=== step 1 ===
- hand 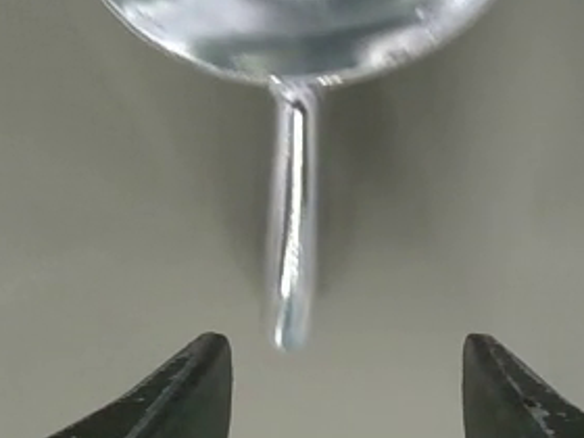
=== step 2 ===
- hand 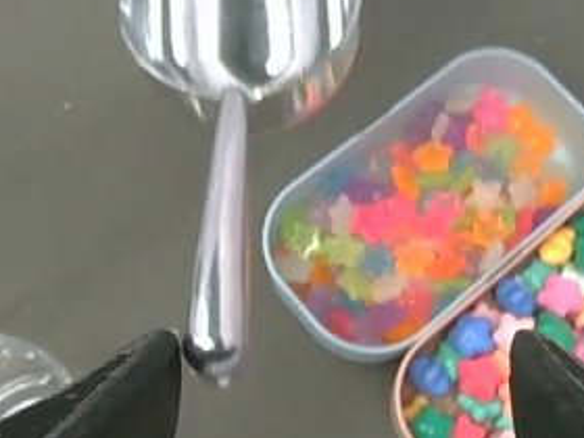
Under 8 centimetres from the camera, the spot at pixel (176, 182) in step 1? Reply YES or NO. NO
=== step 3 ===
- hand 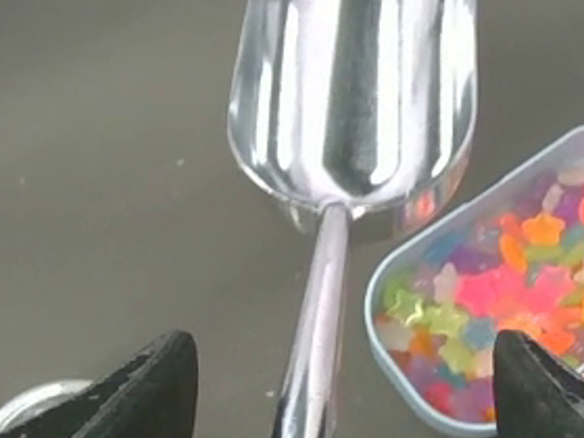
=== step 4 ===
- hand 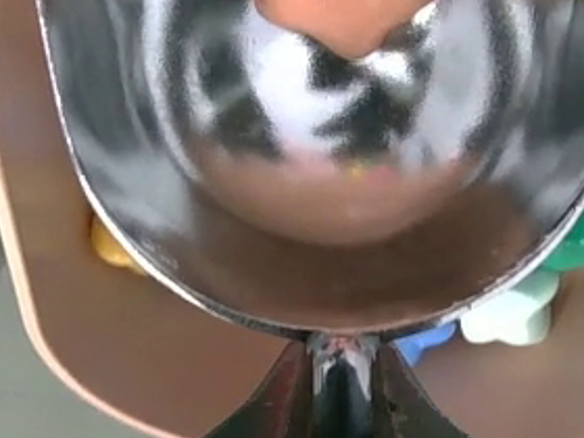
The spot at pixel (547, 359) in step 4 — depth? 15.9 centimetres or so.
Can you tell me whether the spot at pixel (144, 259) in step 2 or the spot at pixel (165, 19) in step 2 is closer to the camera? The spot at pixel (165, 19) in step 2 is nearer.
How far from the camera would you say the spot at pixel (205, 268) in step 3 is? It's roughly 45.9 centimetres from the lens.
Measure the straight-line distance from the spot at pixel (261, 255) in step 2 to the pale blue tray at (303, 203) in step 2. Straight line: 3.8 centimetres.
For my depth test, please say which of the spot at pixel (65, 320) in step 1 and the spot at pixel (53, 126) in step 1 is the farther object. The spot at pixel (65, 320) in step 1 is deeper.
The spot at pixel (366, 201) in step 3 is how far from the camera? 18.6 centimetres from the camera.
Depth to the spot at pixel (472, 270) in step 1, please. 17.0 centimetres from the camera.
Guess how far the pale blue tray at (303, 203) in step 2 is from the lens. Looks like 43.9 centimetres.
